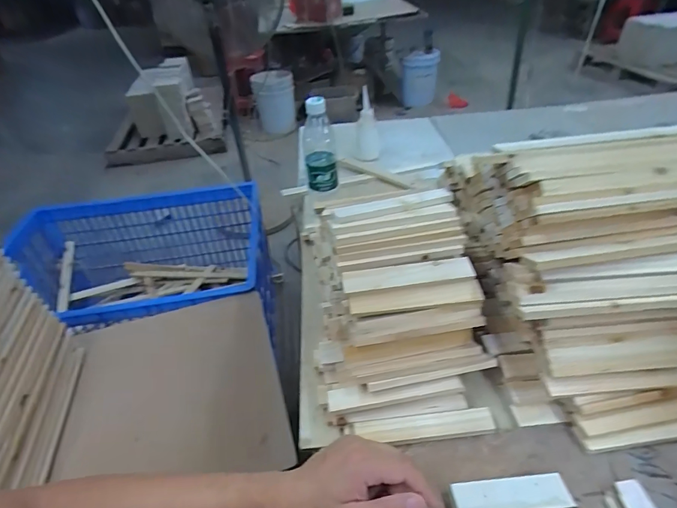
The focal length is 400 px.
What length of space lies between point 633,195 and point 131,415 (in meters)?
1.059

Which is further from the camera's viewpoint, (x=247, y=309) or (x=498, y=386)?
(x=247, y=309)

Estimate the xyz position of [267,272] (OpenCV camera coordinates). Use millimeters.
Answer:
(-291, 76, 1642)

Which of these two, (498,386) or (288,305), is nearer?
(498,386)

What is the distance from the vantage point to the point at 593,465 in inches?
16.25

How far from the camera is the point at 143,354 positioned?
1.019m

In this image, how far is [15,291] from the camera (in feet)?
2.564

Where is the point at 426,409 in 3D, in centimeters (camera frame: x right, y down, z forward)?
(10.2, 18.1, 45.9)

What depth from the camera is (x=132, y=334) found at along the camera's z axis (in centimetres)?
103.8

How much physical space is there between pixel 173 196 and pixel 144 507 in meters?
1.317

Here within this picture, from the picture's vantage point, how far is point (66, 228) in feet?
5.074

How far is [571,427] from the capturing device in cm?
44.0

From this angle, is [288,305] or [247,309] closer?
[247,309]

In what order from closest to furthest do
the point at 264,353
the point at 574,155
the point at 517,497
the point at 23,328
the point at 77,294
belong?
1. the point at 517,497
2. the point at 574,155
3. the point at 23,328
4. the point at 264,353
5. the point at 77,294

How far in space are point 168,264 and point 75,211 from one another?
1.243 feet

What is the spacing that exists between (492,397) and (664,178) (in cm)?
32.1

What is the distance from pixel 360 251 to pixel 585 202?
249mm

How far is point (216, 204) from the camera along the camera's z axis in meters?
1.567

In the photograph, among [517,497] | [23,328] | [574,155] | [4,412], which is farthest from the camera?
[23,328]

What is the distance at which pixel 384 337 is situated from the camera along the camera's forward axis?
453mm

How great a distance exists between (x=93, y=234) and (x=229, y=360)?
931 millimetres

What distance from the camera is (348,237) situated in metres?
0.466

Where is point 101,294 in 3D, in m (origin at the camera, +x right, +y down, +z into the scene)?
(-0.925, 0.157, 1.582)
